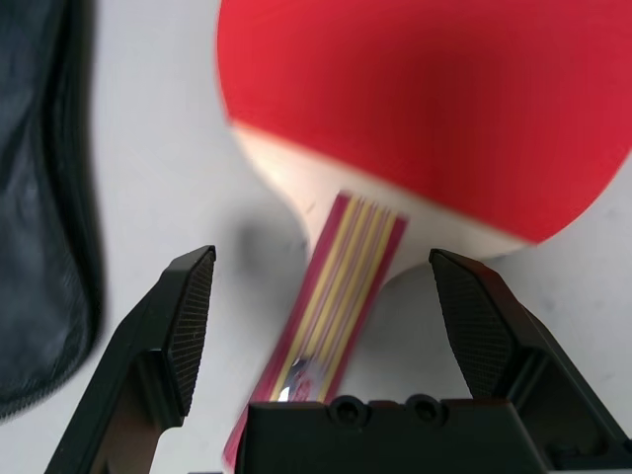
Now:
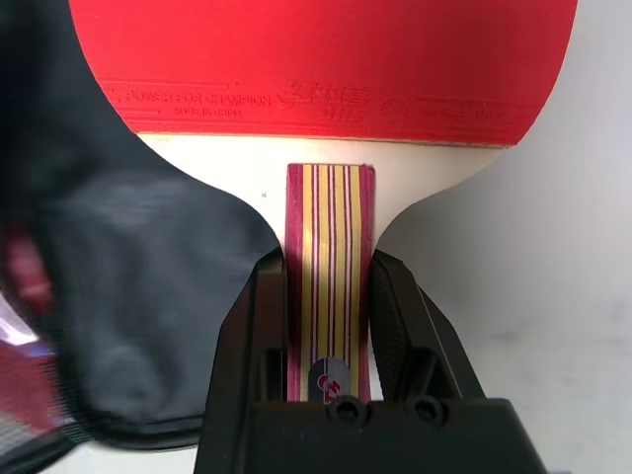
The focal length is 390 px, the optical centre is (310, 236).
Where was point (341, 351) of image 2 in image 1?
moved
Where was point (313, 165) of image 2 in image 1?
moved
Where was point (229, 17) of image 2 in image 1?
out of view
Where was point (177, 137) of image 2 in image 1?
moved
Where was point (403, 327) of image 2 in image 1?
on the gripper
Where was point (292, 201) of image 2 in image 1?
moved
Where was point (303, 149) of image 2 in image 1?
moved
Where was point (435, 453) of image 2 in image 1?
on the gripper
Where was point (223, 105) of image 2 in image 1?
moved
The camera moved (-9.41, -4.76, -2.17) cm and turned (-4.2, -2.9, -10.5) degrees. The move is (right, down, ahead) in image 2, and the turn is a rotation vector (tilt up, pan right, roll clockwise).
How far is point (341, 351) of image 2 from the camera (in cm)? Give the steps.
Match in image 1: it moved, so can't triangulate
Depth ~ 12.2 cm
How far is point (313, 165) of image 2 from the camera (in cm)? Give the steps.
Match in image 1: it moved, so can't triangulate
Depth ~ 11.6 cm
